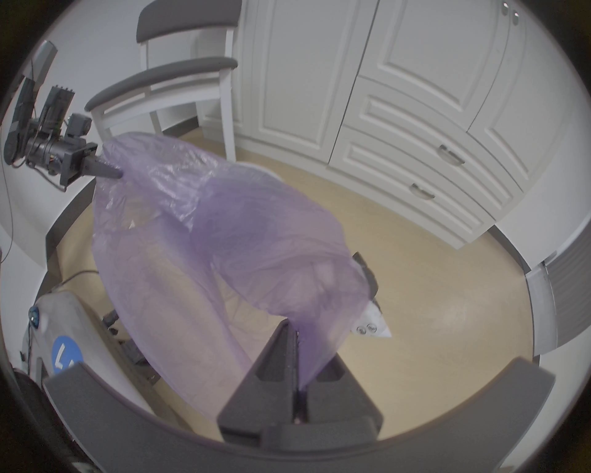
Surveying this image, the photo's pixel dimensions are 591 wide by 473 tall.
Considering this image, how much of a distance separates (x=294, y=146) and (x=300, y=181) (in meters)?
0.161

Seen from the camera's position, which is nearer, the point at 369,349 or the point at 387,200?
the point at 369,349

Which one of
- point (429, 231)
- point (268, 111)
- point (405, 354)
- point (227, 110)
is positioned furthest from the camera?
point (429, 231)

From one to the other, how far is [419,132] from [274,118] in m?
0.555

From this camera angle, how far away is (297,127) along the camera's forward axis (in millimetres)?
571

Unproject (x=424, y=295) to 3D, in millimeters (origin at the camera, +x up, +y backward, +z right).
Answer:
(-205, -450, 459)

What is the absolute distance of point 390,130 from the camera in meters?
0.425

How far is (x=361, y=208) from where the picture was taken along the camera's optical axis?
641 mm

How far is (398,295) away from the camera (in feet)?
1.442

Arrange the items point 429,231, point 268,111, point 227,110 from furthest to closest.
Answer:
point 429,231, point 268,111, point 227,110

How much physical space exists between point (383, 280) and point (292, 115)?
0.689 metres

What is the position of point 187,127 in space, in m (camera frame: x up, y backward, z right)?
(0.754, -0.822, -0.740)

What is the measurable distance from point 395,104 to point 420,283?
609mm

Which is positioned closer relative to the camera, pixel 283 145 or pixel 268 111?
pixel 268 111

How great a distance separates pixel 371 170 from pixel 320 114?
0.292 metres

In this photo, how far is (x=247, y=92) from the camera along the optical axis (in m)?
0.515

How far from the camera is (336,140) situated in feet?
1.796

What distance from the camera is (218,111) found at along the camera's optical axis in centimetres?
62.2

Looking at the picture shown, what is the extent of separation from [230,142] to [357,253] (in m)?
0.457

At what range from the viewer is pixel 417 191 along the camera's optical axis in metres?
0.527

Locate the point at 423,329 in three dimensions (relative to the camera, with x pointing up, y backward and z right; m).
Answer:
(-0.295, -0.381, 0.412)

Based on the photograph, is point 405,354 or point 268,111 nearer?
point 405,354

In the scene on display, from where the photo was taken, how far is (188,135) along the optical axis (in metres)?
0.832
